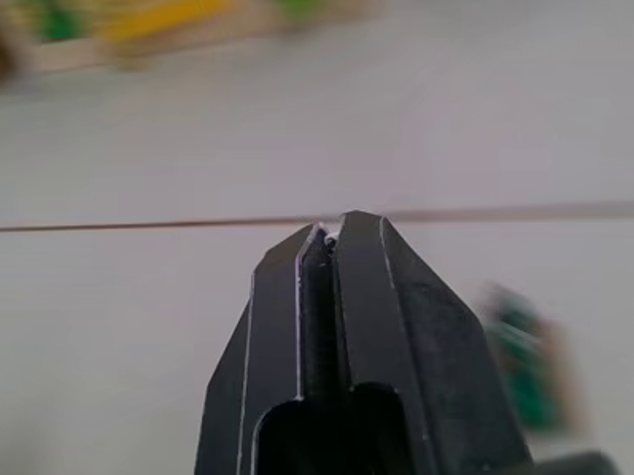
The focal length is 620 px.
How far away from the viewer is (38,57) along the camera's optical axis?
1.599 ft

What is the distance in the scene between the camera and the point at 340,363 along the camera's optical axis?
0.228ft

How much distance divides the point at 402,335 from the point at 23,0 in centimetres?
49.2

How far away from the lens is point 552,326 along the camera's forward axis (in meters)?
0.230

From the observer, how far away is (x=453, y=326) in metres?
0.068

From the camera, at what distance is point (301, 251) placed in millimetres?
84

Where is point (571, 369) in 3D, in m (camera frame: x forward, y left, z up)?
(0.216, -0.086, -0.045)

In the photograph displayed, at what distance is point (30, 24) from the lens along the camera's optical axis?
0.469 meters

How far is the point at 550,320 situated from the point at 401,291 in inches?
7.02

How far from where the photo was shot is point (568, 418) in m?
0.204

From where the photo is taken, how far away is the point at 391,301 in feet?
0.232

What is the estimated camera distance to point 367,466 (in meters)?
0.067

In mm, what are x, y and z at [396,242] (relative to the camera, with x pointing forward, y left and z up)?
(81, -10, -1)

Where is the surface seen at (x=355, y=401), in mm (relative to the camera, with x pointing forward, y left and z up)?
(64, -4, -17)

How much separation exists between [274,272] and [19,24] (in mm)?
484
